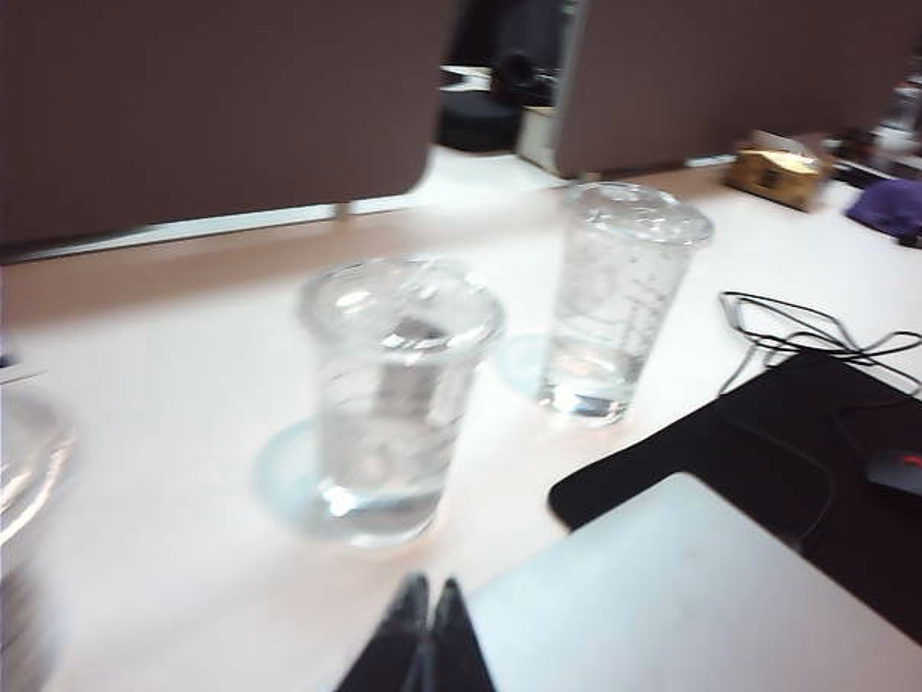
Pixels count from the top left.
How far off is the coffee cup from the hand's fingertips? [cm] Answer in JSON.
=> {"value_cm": 21.6}
